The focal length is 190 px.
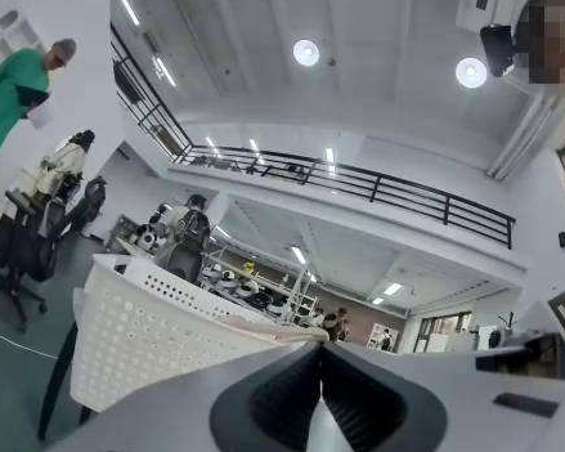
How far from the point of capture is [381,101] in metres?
3.189

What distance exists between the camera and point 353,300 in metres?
5.746

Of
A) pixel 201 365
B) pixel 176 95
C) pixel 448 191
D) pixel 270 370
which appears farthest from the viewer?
pixel 176 95

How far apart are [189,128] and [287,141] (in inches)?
125.03

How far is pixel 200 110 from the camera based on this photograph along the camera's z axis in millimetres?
5125

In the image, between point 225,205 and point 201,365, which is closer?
point 201,365

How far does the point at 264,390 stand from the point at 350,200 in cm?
303.7

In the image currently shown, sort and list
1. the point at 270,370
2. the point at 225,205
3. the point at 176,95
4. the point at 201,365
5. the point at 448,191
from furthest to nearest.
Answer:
the point at 176,95 → the point at 225,205 → the point at 448,191 → the point at 201,365 → the point at 270,370

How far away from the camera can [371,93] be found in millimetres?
3185

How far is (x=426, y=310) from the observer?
14.795 feet

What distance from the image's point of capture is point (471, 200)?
249.4 centimetres

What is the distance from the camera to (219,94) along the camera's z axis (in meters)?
4.671

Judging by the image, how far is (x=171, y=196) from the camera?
5.599 m

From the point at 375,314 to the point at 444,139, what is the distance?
213.54 inches

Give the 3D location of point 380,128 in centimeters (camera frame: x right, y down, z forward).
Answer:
(199.1, -213.3, 360.5)

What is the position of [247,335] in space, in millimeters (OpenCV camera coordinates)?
(-51, 149, 242)

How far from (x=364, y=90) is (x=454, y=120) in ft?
6.008

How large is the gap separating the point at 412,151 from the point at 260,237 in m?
4.247

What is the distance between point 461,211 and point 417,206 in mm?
805

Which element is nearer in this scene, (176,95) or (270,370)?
(270,370)

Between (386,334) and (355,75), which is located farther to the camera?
(386,334)

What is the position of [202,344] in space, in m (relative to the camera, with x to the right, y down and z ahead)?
(-0.109, 0.150, 0.220)

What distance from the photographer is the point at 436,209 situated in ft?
8.501
